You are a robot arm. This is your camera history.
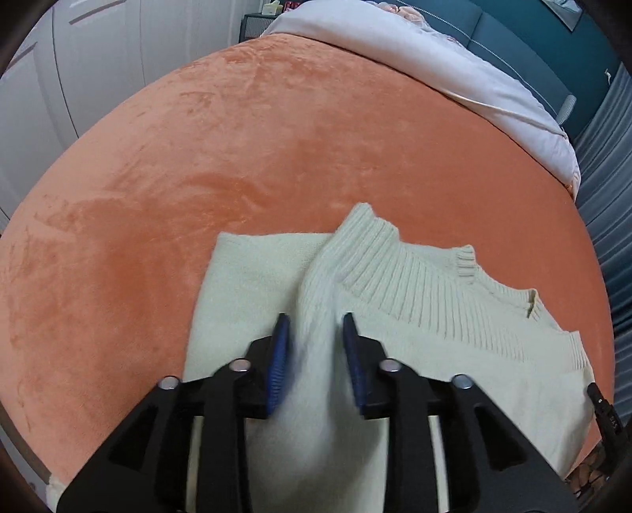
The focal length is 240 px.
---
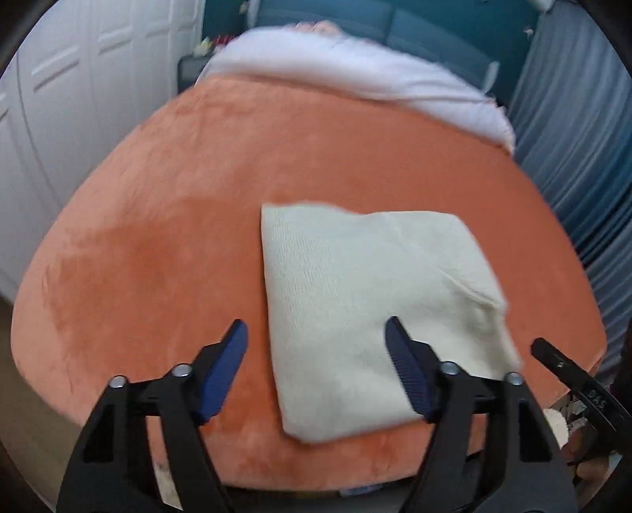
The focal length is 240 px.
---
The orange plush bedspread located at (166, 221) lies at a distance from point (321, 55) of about 81 centimetres.
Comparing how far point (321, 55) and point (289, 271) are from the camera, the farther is point (321, 55).
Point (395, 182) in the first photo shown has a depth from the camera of 24 centimetres.
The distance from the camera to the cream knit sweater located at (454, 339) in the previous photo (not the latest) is 15 centimetres.
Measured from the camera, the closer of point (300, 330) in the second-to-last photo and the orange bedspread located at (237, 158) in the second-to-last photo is point (300, 330) in the second-to-last photo.
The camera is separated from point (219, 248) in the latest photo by 26 centimetres.
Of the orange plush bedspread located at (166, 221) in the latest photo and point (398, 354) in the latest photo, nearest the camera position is point (398, 354) in the latest photo.
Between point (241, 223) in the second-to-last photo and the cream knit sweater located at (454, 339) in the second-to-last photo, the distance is 18 centimetres.
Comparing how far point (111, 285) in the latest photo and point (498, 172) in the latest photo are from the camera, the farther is point (498, 172) in the latest photo.
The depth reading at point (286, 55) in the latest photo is 63 centimetres.
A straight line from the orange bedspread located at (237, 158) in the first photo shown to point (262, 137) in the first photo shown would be 4 centimetres long.
